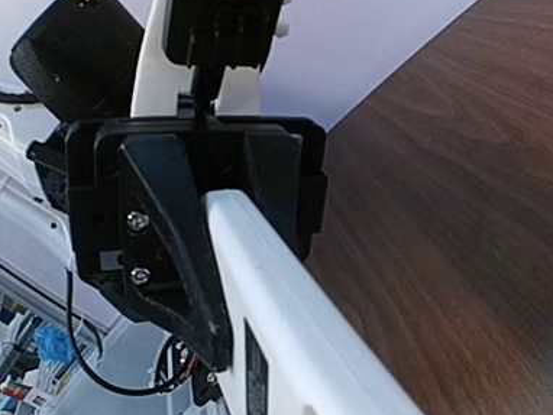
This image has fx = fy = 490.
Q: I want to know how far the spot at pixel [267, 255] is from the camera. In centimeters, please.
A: 10.5
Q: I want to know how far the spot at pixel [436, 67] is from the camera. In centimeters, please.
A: 50.8
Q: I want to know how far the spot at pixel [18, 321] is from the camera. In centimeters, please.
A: 121.6
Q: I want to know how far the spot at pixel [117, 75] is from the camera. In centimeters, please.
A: 22.2
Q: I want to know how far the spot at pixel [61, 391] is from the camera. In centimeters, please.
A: 75.3
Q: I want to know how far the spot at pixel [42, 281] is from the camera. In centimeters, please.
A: 67.4
